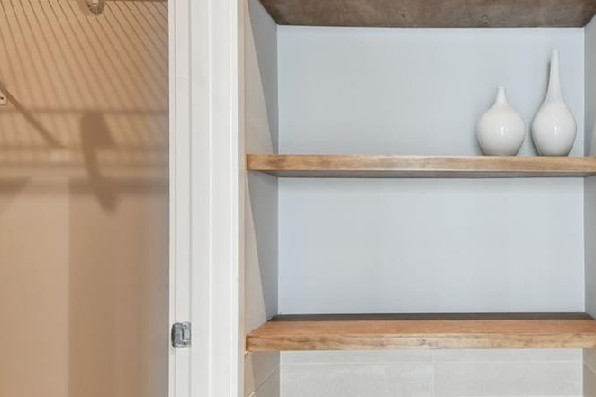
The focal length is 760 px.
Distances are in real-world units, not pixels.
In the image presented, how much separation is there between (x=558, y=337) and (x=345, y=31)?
980 mm

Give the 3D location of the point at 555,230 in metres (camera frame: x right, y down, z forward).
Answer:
(0.70, 0.09, 1.96)

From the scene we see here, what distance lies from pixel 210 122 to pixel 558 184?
98cm

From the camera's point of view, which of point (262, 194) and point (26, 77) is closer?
point (262, 194)

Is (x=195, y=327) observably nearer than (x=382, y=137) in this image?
Yes

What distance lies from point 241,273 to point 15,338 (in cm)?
90

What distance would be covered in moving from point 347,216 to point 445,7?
1.98 feet

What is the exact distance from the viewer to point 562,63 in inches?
77.1

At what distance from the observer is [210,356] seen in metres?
1.53

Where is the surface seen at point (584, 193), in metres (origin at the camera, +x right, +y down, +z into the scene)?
(0.78, -0.01, 1.96)

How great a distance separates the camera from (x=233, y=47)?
5.06 feet

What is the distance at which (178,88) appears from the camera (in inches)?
60.3

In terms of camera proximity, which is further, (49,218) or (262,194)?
(49,218)

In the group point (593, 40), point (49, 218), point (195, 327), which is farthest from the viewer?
point (49, 218)

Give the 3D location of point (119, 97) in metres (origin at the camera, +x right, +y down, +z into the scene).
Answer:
(-0.46, -0.27, 2.17)

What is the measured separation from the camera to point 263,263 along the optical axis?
185 centimetres

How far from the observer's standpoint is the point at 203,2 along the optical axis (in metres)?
1.53

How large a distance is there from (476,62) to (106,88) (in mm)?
995

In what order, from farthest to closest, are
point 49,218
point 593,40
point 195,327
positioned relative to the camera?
point 49,218
point 593,40
point 195,327

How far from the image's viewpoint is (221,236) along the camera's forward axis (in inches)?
60.2

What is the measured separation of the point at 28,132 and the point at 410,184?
103cm

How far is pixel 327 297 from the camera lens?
2.05 metres

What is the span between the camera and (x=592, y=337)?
1.58 metres
